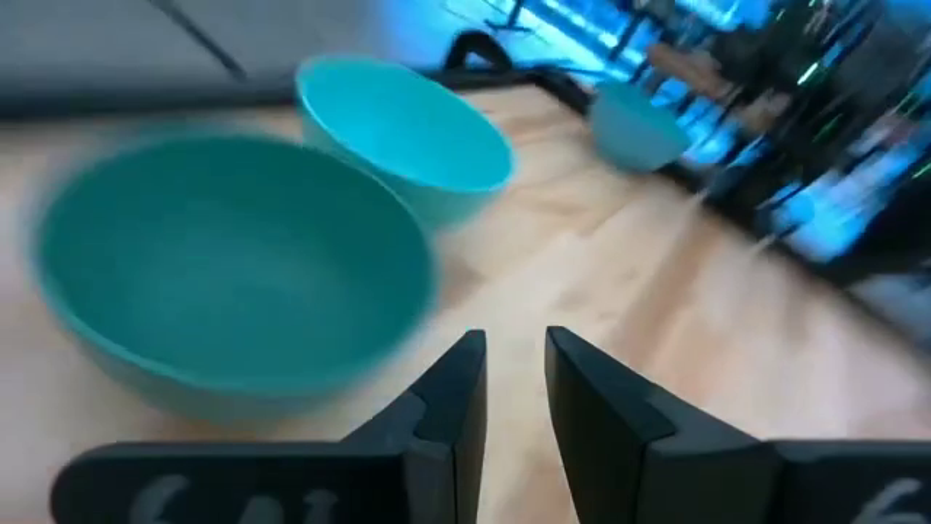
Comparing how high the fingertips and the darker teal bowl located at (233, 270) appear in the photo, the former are lower.
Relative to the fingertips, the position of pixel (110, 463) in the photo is lower.
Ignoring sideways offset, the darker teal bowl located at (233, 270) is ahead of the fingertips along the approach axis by 0.13 m.
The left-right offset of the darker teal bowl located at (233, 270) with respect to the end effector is 0.13 m to the left.
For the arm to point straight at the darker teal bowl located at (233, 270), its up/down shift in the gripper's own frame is 0.03 m down.
